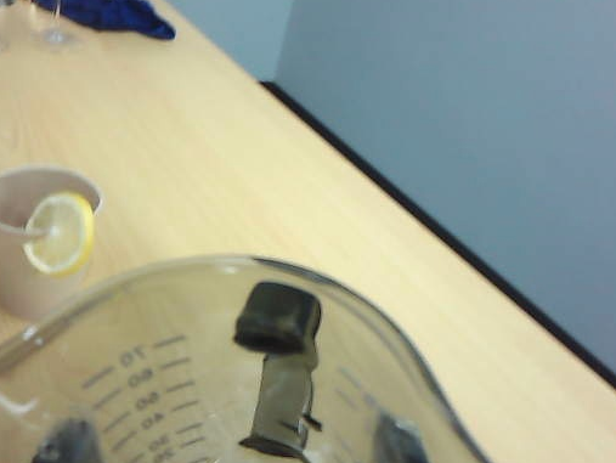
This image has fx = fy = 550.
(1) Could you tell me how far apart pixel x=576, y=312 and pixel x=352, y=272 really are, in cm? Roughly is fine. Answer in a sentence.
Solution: A string stretched from pixel x=576, y=312 to pixel x=352, y=272 would measure 137 centimetres.
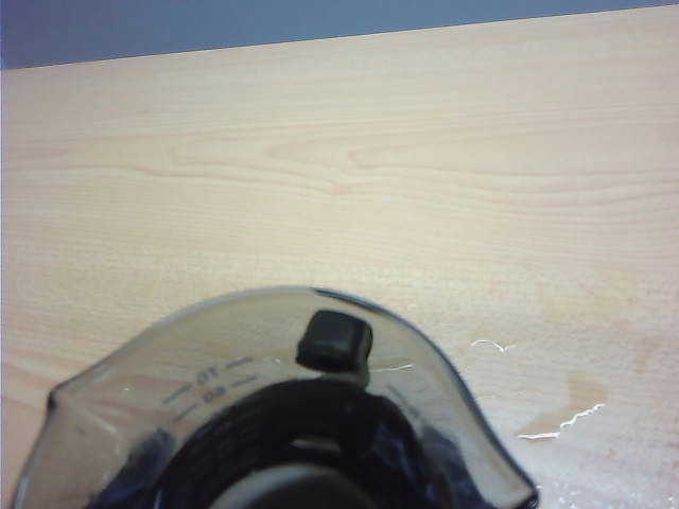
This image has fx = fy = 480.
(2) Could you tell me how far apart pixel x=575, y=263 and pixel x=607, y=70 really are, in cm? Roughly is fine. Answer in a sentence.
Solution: A string stretched from pixel x=575, y=263 to pixel x=607, y=70 would measure 17 centimetres.
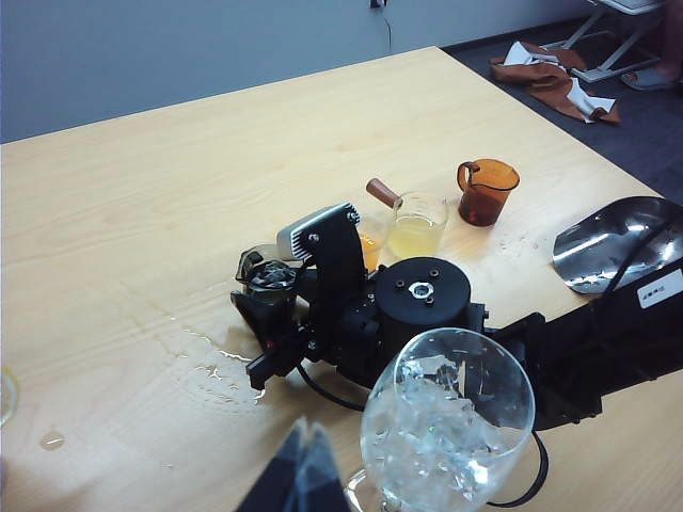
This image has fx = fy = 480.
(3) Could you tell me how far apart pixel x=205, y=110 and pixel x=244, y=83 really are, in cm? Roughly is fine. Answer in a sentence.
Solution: A string stretched from pixel x=205, y=110 to pixel x=244, y=83 would measure 149 centimetres.
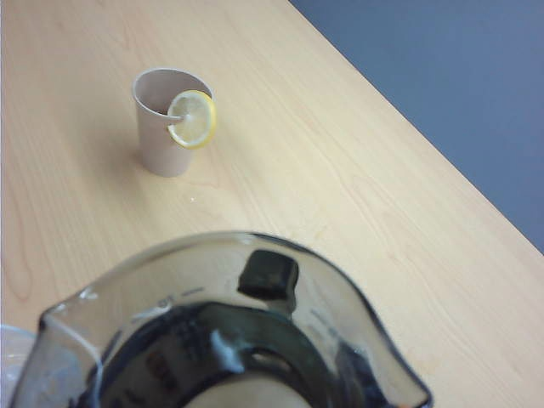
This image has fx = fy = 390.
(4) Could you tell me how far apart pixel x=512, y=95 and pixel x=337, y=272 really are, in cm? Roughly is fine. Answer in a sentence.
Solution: A string stretched from pixel x=512, y=95 to pixel x=337, y=272 would measure 35 centimetres.
